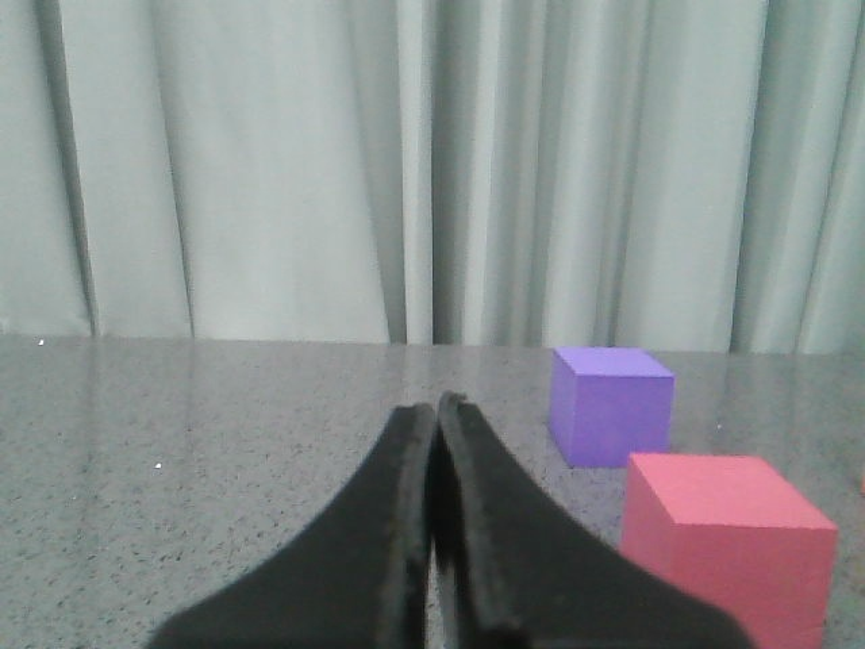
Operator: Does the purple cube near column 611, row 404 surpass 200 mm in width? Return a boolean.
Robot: false
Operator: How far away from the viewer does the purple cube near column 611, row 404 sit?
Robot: 40.8 cm
